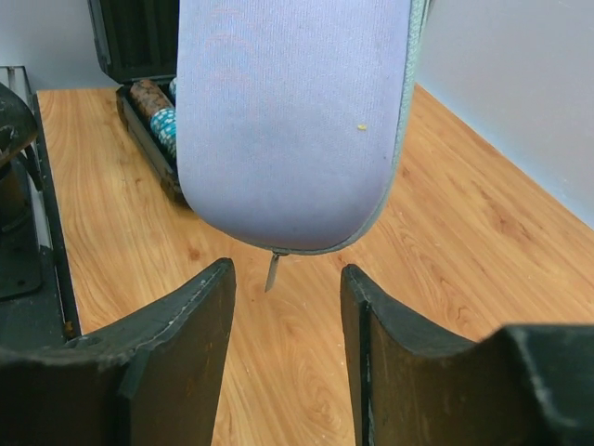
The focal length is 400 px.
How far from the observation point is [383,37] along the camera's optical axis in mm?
99

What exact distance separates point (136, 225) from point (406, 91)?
38.6 cm

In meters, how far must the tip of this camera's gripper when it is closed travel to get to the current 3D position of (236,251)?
0.292

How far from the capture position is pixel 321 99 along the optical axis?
4.09 inches

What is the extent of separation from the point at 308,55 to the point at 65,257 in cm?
37.5

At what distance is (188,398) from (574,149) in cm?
73.2

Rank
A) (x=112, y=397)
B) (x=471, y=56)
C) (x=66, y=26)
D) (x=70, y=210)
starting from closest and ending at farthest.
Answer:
(x=112, y=397) < (x=70, y=210) < (x=66, y=26) < (x=471, y=56)

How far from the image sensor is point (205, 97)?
4.41 inches

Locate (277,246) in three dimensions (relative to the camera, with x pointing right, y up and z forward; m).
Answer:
(-0.006, -0.007, 0.122)

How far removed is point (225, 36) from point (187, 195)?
4.7 cm

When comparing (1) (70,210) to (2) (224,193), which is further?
(1) (70,210)

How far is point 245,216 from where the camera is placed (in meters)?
0.117

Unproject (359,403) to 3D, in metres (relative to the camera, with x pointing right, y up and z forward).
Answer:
(0.016, -0.045, 0.099)

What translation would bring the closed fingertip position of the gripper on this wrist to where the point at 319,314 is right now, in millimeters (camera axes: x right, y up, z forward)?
(27, -75, 252)

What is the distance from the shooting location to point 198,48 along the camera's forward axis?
0.111 metres

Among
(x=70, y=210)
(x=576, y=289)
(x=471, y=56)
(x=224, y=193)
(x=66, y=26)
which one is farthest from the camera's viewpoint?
(x=471, y=56)

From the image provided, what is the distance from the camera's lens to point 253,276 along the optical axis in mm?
417

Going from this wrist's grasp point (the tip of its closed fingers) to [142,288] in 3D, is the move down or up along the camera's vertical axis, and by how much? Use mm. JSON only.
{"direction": "down", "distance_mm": 45}

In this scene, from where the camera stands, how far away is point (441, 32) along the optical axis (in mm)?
802

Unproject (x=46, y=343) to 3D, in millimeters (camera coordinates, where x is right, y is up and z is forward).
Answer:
(-204, -98, 325)

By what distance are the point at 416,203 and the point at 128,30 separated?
44.5cm

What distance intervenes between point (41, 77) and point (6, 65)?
43mm

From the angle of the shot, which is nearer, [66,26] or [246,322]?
[246,322]

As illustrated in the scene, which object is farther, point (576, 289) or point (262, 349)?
point (576, 289)

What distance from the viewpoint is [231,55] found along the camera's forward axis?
108 mm

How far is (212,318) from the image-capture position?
11.6cm

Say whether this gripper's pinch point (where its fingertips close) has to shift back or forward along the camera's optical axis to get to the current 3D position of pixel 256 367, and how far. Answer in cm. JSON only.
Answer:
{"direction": "forward", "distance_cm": 20.1}
